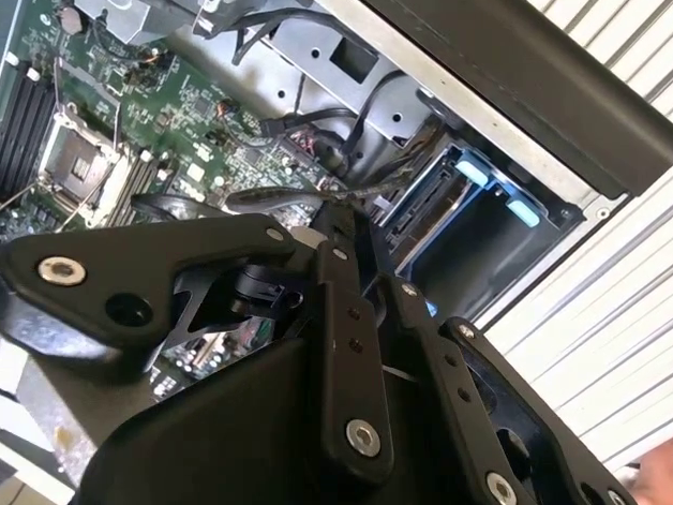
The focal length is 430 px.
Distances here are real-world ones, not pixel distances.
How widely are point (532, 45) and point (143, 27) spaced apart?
0.229 metres

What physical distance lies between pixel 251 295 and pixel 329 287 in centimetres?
2.3

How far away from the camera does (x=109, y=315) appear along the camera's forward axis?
0.067 m

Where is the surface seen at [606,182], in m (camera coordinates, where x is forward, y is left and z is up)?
(0.178, -0.114, 0.030)

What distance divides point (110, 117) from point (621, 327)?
49.1cm

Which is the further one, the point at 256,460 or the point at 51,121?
the point at 51,121

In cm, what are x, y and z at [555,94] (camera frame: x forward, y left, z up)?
(16.9, -8.8, 6.4)

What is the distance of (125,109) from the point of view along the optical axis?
0.368m

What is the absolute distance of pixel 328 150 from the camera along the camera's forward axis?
1.155ft

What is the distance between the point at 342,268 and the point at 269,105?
28.2cm

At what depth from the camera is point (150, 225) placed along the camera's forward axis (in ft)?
0.286

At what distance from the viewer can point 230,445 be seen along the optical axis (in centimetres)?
6.1

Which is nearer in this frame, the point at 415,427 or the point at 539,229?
the point at 415,427

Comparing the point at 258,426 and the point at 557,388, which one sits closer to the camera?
the point at 258,426

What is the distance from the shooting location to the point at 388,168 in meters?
0.273

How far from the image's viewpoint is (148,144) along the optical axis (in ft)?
1.228

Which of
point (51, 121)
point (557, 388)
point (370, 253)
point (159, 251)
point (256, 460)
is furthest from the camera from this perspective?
point (557, 388)

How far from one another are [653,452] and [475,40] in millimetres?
626

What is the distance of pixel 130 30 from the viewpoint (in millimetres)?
263

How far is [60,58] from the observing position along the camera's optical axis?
1.086 ft

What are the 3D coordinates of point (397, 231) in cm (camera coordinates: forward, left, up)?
(22.6, -3.2, 1.1)

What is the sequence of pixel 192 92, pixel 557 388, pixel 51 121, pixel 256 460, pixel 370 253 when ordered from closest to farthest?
pixel 256 460 → pixel 370 253 → pixel 192 92 → pixel 51 121 → pixel 557 388

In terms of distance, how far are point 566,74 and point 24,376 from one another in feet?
0.638
